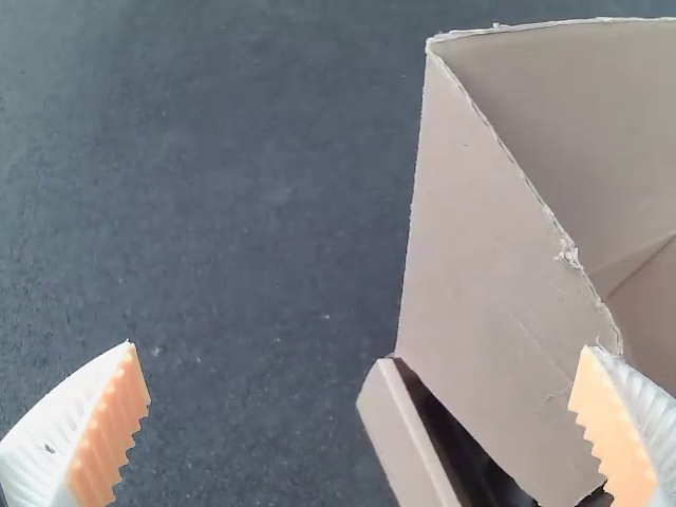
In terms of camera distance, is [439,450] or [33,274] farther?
[33,274]

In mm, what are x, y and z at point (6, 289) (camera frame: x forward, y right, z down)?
(293, -219, 16)

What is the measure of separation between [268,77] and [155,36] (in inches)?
4.20

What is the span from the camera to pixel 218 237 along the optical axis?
0.327 m

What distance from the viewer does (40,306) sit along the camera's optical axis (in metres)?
0.292

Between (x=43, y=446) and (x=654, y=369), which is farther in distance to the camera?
(x=654, y=369)

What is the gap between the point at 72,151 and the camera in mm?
340

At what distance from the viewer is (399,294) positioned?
1.070ft

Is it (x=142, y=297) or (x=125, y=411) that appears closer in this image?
(x=125, y=411)

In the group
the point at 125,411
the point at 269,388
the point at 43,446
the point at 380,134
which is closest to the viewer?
the point at 43,446

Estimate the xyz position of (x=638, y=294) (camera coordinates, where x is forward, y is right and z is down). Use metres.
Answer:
(0.296, 0.155, 0.017)

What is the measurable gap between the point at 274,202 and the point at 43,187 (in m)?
0.159

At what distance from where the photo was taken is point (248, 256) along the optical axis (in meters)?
0.324

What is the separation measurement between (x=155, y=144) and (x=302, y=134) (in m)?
0.097

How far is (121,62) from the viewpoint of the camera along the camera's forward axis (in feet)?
1.243

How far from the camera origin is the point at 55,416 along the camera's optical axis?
3.77 inches

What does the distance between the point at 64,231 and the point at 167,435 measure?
0.466ft

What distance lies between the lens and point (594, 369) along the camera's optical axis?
0.384ft

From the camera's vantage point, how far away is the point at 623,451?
0.320 feet

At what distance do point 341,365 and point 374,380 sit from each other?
0.077 metres

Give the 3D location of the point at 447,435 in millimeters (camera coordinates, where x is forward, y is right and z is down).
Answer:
(206, 31, 64)

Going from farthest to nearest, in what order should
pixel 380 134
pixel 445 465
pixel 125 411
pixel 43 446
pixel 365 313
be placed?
1. pixel 380 134
2. pixel 365 313
3. pixel 445 465
4. pixel 125 411
5. pixel 43 446

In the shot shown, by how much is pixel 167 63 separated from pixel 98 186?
11.2cm
